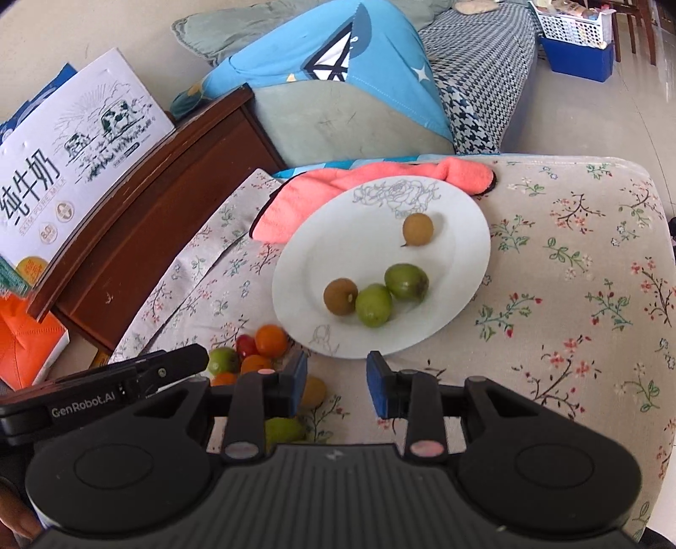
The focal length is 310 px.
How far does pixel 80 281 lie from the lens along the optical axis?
1.091ft

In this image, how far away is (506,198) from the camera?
27.0 cm

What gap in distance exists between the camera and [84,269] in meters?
0.334

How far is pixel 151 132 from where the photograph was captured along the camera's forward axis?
406 millimetres

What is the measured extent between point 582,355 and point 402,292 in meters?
0.141

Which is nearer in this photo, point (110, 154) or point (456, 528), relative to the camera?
point (456, 528)

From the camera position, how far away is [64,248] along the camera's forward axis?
1.053ft

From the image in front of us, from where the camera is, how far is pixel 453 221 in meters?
0.263

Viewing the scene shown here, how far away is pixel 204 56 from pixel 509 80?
80.7cm

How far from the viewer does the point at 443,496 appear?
0.139 feet

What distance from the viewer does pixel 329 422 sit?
8.26 inches

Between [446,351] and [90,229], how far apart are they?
434 mm

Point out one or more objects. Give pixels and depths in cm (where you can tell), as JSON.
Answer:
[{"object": "milk carton", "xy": [72, 169]}, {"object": "pink towel", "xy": [321, 190], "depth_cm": 37.2}, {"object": "white plate", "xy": [338, 254], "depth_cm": 30.9}, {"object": "red tomato", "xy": [246, 344], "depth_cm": 27.7}, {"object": "orange box", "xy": [25, 351]}]

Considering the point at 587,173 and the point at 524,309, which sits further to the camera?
the point at 587,173

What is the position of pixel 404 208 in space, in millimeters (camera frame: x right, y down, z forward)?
(72, -76, 306)

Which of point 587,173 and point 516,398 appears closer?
point 516,398

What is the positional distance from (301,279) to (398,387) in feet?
0.714

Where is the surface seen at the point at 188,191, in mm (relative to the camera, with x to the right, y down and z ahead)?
(-224, -143, 436)
